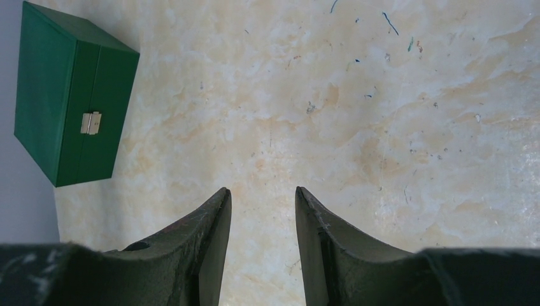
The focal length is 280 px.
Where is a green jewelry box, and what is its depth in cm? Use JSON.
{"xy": [78, 65], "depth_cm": 35.7}
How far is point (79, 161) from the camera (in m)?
0.429
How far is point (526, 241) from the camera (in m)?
0.200
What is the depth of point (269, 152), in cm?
31.1
